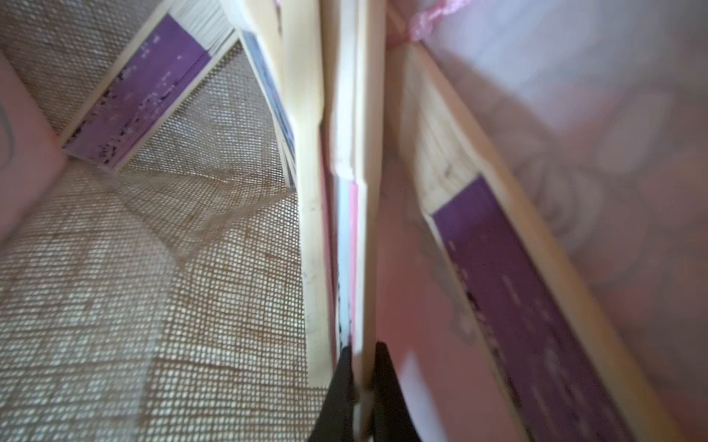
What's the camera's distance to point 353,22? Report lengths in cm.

Roughly 5.8 cm from the viewpoint.

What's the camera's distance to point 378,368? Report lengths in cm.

Roughly 8.0 cm from the viewpoint.

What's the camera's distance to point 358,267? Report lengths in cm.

Roughly 7.5 cm from the viewpoint.

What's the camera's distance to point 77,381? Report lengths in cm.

Roughly 9.1 cm from the viewpoint.

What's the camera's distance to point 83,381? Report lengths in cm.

Roughly 9.2 cm from the viewpoint.

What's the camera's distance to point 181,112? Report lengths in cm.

Roughly 13.3 cm from the viewpoint.

